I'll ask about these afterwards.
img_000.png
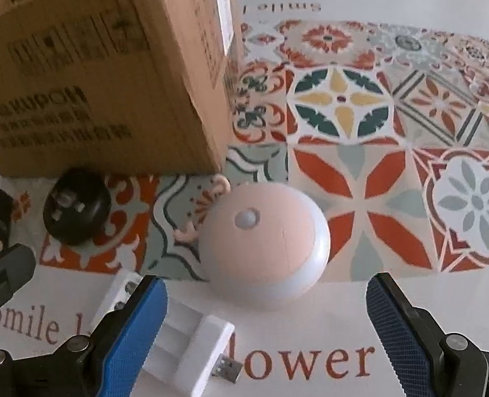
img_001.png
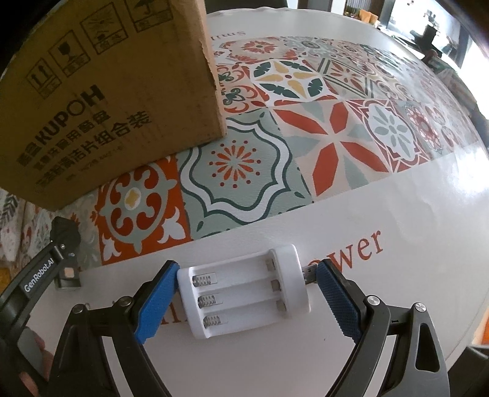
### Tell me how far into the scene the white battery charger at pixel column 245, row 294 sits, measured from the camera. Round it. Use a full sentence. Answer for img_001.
The z-distance from the camera to the white battery charger at pixel column 245, row 294 is 10 centimeters.

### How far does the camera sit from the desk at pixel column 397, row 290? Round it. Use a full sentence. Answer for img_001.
Looking through the camera, the desk at pixel column 397, row 290 is about 11 centimeters away.

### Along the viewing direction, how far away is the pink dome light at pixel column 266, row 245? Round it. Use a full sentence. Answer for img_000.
The picture puts the pink dome light at pixel column 266, row 245 at a depth of 15 centimeters.

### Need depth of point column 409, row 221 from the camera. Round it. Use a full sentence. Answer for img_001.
Point column 409, row 221 appears at a camera distance of 12 centimeters.

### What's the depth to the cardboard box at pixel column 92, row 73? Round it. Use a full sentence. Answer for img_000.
From the lens, the cardboard box at pixel column 92, row 73 is about 14 centimeters away.

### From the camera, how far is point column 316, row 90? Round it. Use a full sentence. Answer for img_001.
Along the camera's viewing axis, point column 316, row 90 is 17 centimeters out.

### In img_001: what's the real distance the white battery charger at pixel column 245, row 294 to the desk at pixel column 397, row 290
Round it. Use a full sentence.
The actual distance between the white battery charger at pixel column 245, row 294 and the desk at pixel column 397, row 290 is close to 13 centimeters.

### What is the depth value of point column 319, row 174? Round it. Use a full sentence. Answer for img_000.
Seen from the camera, point column 319, row 174 lies at a depth of 21 centimeters.

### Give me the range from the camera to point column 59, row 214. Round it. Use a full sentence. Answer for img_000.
From the lens, point column 59, row 214 is about 19 centimeters away.

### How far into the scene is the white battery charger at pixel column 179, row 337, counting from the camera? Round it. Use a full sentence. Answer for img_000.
Looking through the camera, the white battery charger at pixel column 179, row 337 is about 16 centimeters away.

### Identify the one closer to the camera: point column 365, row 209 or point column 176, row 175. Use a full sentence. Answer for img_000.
Of point column 365, row 209 and point column 176, row 175, the lower depth value goes to point column 365, row 209.

